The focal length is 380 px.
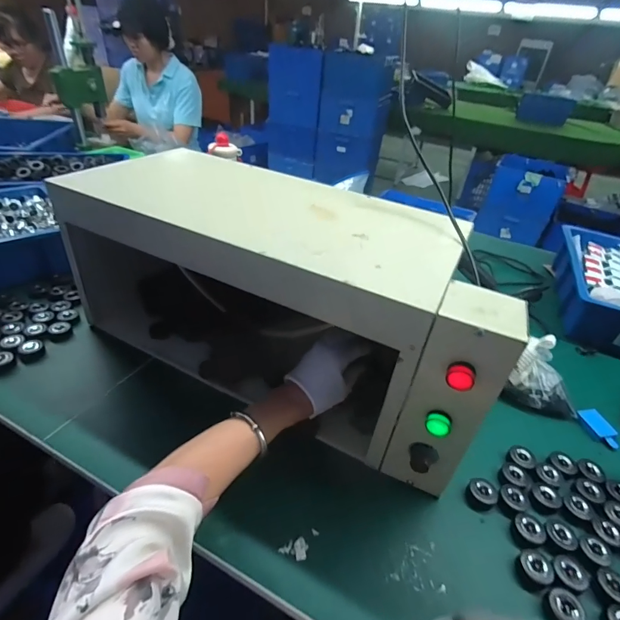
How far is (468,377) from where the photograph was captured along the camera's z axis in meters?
0.388

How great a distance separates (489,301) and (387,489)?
29.2 cm

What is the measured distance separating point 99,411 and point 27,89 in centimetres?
210.0

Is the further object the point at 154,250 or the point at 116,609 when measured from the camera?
the point at 154,250

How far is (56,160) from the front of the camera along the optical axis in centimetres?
109.3

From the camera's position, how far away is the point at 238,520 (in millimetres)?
475

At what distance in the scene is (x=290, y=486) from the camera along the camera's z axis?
52.3 centimetres

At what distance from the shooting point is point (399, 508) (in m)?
0.504

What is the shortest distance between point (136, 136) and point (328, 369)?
1481 millimetres

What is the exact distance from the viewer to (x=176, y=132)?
168.2 centimetres

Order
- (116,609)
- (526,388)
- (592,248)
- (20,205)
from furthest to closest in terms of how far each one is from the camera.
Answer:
(592,248)
(20,205)
(526,388)
(116,609)

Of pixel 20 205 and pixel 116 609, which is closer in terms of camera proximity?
pixel 116 609

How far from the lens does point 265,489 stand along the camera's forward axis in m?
0.511

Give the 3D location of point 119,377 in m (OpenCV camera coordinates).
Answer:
(-0.321, 0.113, 0.643)

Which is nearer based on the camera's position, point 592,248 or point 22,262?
point 22,262

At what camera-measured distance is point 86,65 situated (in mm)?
1369

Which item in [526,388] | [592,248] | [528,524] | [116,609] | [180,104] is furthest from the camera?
[180,104]

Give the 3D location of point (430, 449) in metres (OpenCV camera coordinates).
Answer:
(0.149, 0.173, 0.474)

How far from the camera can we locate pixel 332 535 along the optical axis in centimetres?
48.8

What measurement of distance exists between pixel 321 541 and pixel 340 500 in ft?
0.182

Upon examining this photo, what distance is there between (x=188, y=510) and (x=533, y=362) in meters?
0.591

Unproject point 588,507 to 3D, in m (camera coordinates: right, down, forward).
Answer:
(0.374, 0.265, 0.512)

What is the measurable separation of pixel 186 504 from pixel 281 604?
0.158 metres
